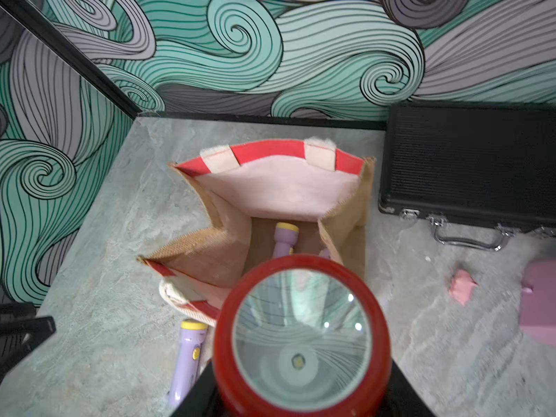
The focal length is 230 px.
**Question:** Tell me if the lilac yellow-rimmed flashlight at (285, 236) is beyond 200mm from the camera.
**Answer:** yes

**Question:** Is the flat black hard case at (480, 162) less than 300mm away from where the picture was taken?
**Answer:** no

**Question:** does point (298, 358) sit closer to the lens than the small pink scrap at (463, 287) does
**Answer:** yes

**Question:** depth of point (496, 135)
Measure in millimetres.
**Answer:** ~384mm

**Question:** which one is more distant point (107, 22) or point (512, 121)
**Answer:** point (107, 22)

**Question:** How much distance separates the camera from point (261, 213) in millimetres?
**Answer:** ~467mm

